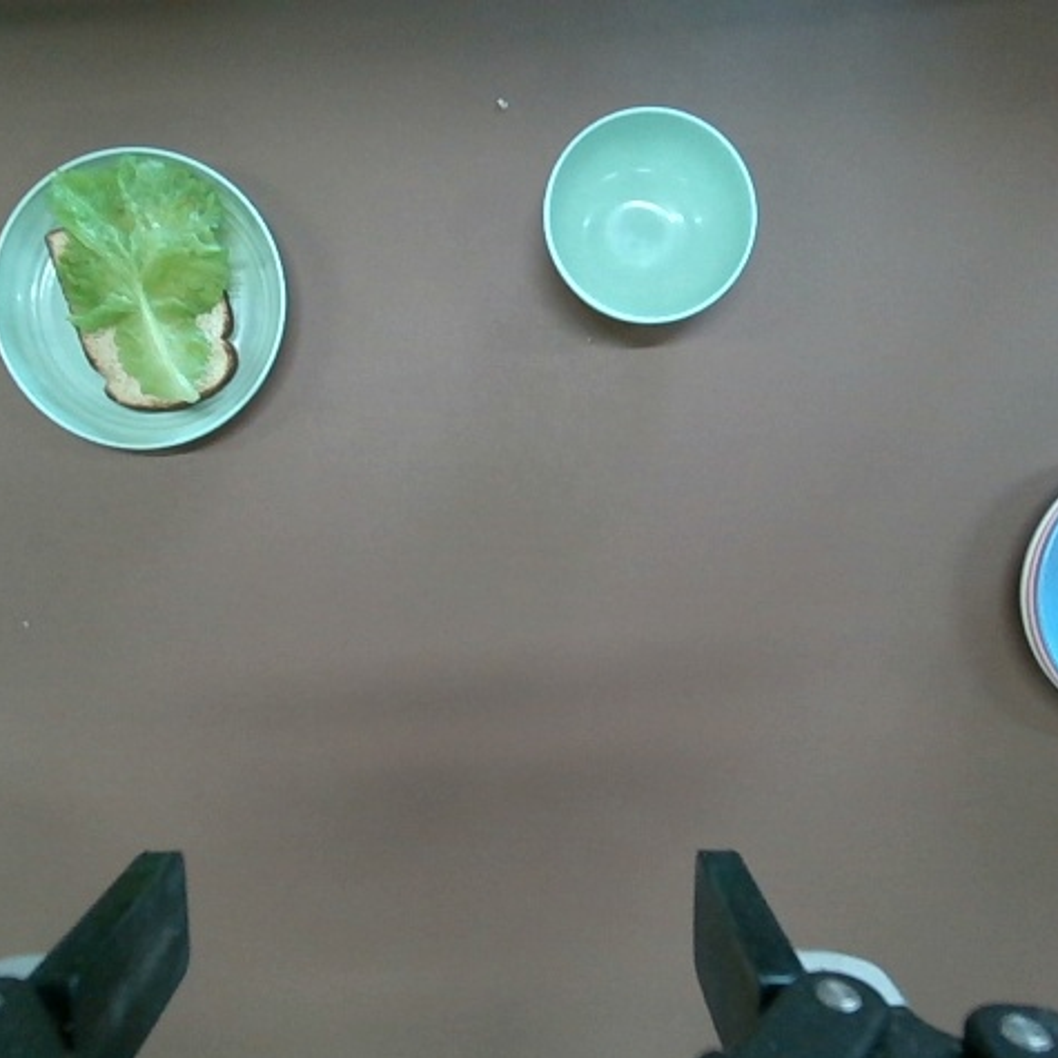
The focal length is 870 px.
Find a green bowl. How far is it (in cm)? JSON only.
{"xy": [651, 201], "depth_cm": 58.1}
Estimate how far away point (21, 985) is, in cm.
10.7
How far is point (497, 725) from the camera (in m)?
0.617
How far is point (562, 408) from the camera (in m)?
0.603
